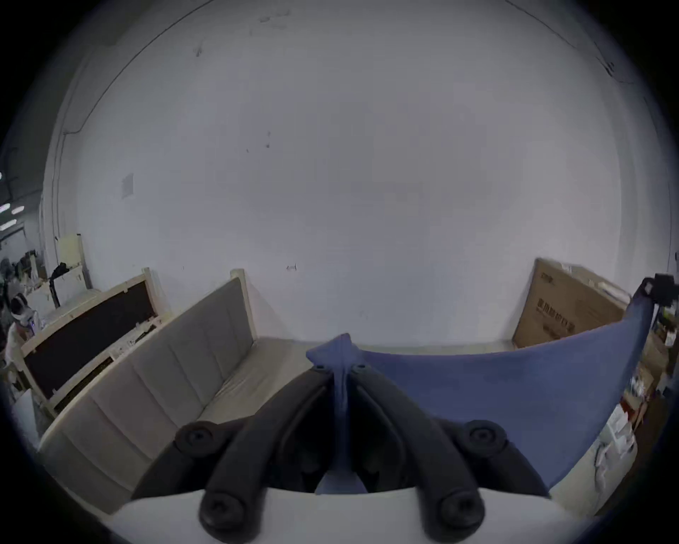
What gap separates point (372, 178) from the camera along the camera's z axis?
723mm

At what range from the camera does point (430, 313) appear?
875 mm

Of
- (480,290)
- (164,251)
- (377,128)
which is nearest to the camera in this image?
(377,128)

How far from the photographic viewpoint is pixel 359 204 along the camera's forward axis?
2.504 ft

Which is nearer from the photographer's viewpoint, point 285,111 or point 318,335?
point 285,111

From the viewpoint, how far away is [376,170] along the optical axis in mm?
710

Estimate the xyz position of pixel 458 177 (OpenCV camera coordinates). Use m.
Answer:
(0.481, -0.388, 0.669)

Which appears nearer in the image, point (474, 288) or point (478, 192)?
point (478, 192)

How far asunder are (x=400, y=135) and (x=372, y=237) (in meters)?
0.43

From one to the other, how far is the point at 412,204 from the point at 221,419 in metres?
1.09

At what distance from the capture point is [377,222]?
0.78 metres

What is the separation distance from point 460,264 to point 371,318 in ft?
1.56

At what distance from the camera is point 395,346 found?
3.098ft

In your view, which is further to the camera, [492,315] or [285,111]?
[492,315]

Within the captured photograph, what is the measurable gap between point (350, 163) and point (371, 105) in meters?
0.28

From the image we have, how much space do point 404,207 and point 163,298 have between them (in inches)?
63.17

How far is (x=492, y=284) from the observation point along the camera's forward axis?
795 millimetres

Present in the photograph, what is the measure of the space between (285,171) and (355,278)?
1.792 feet

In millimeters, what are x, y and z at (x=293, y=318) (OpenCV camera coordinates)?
(-230, 225, 967)

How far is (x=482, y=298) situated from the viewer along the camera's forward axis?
0.82 meters

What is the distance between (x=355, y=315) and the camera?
3.020 feet

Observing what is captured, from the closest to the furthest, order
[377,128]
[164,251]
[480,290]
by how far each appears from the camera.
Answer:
[377,128] → [480,290] → [164,251]

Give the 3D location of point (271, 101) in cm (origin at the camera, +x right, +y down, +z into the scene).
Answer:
(-30.0, -75.1, 63.7)
